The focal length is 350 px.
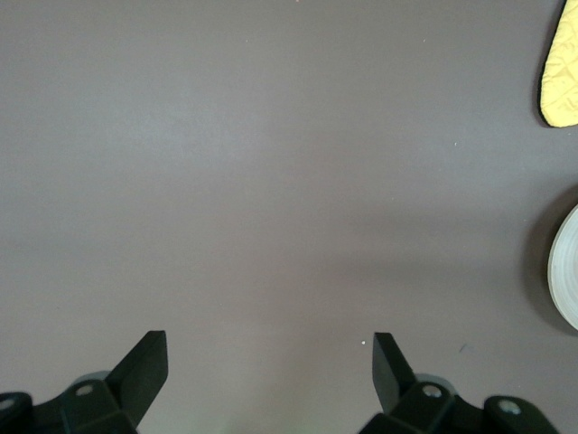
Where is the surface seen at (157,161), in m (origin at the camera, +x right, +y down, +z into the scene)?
(-0.235, -0.104, 0.611)

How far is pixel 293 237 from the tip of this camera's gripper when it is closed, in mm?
464

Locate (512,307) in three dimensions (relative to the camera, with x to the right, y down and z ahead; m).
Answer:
(0.409, 0.161, 0.643)

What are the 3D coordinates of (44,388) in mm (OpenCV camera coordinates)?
(-483, 327, 679)

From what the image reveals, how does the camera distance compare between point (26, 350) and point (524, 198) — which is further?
point (26, 350)

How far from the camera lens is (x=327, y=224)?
623mm

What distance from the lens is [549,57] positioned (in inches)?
22.21

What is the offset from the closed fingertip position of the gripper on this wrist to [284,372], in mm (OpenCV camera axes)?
(-5, 227, 504)

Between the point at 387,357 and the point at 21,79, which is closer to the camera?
the point at 387,357

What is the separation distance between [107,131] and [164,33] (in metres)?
0.19

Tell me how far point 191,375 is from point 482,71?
757 mm

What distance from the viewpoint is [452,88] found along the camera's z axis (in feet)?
1.92

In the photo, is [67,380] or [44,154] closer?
[44,154]

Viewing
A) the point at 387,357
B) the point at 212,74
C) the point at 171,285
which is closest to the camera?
the point at 387,357

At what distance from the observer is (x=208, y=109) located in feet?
1.96

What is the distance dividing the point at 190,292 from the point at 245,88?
377mm

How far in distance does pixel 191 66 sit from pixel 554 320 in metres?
0.80

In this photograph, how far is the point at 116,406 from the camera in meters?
0.11

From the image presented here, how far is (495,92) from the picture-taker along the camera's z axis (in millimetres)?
586

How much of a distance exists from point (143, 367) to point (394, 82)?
584 millimetres

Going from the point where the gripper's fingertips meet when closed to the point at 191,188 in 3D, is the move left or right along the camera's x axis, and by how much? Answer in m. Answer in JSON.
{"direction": "left", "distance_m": 0.166}

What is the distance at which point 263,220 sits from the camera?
623mm

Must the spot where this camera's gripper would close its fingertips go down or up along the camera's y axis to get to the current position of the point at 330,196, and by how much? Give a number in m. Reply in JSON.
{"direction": "up", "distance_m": 0.105}

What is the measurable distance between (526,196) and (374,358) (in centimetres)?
60.2

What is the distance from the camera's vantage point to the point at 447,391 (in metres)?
0.11

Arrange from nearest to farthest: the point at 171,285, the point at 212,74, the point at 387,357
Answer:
the point at 387,357, the point at 212,74, the point at 171,285

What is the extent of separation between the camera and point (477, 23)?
570 mm
